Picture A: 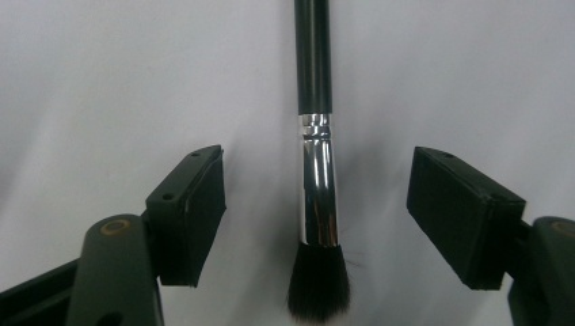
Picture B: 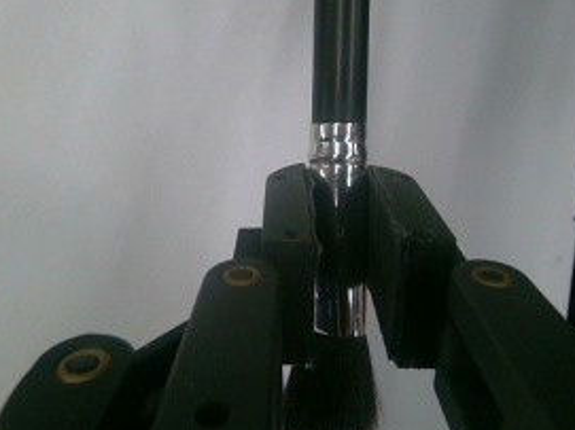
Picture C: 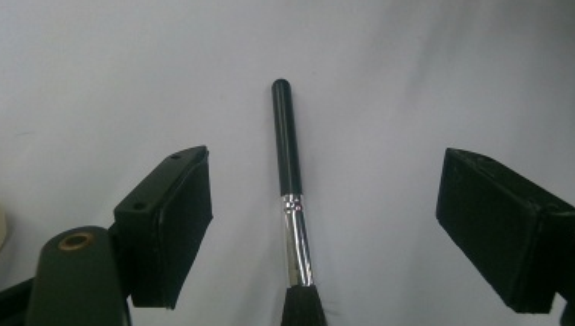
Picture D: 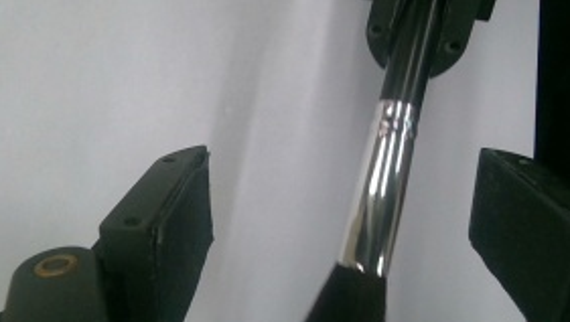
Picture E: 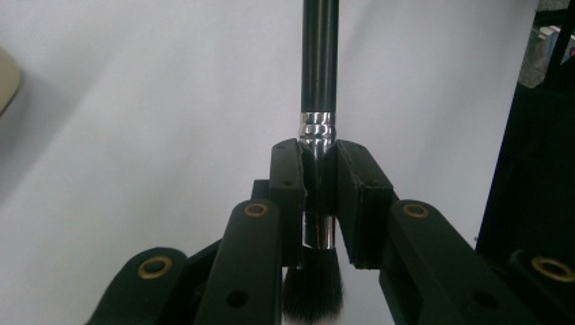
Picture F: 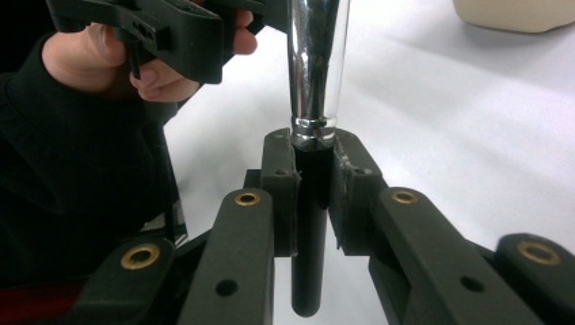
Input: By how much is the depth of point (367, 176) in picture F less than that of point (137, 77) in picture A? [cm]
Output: 3.2 cm
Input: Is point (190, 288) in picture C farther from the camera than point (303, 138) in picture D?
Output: no
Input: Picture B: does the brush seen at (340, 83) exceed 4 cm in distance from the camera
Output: yes
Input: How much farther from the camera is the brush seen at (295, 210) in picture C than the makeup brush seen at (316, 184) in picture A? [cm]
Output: 7.1 cm
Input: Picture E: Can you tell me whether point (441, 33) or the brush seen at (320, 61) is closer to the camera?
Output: the brush seen at (320, 61)
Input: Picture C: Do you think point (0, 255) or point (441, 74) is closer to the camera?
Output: point (0, 255)
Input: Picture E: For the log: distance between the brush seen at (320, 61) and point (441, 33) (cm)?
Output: 18.4 cm
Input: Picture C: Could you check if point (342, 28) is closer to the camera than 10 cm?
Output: no
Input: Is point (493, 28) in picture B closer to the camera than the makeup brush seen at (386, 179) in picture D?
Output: no
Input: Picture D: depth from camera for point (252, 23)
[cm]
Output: 19.7 cm
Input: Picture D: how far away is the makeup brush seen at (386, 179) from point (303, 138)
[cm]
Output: 8.3 cm
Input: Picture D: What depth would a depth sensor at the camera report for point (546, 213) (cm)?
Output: 7.7 cm
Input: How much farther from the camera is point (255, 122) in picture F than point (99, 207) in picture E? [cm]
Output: 16.2 cm
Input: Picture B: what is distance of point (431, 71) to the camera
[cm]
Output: 19.5 cm
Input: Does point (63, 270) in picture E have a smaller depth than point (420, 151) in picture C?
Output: yes
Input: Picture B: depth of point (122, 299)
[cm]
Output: 17.3 cm
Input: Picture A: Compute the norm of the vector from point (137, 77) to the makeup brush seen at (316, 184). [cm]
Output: 7.8 cm
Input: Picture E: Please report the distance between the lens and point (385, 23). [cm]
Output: 21.6 cm
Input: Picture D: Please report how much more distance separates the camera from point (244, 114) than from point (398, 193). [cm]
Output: 7.7 cm
